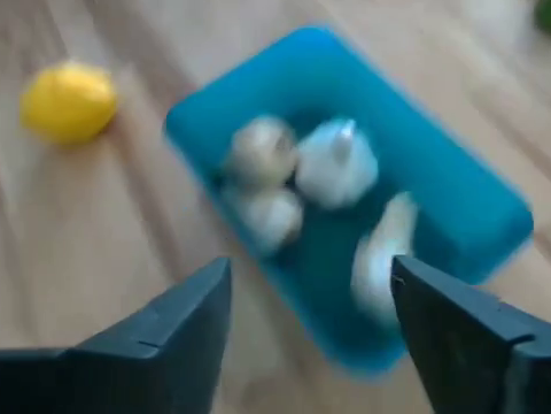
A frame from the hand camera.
The Euclidean distance from the gripper fingertips to the whitish garlic bulb near (262, 156) is 127 millimeters.
The Euclidean distance from the gripper fingertips to the teal basket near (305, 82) is 195 millimeters.
The Euclidean distance from the gripper fingertips to the yellow lemon is 246 millimeters.
